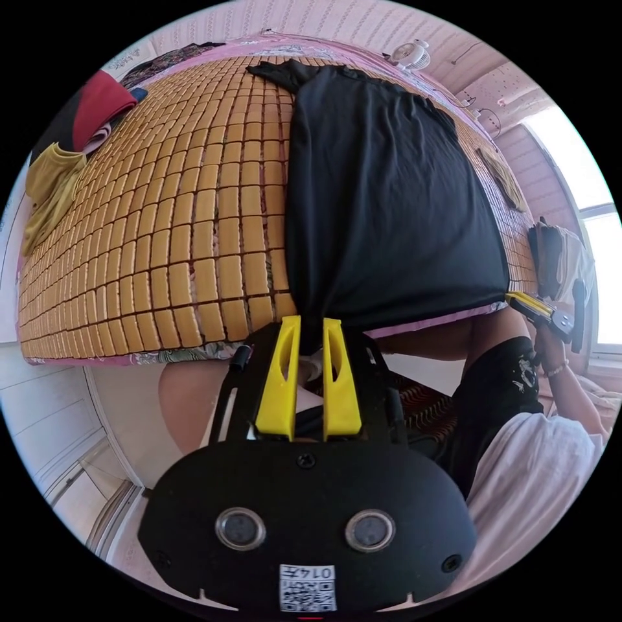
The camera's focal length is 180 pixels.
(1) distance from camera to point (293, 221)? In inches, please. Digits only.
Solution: 6.0
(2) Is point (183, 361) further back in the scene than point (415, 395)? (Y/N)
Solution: N
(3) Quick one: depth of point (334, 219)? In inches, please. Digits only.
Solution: 6.3
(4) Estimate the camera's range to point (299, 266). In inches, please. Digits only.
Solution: 6.1
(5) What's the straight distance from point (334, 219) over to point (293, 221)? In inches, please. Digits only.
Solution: 1.6
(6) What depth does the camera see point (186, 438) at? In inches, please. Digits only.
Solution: 5.0
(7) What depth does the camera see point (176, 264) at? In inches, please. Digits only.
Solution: 5.1
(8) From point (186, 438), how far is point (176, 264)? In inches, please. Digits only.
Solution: 6.5
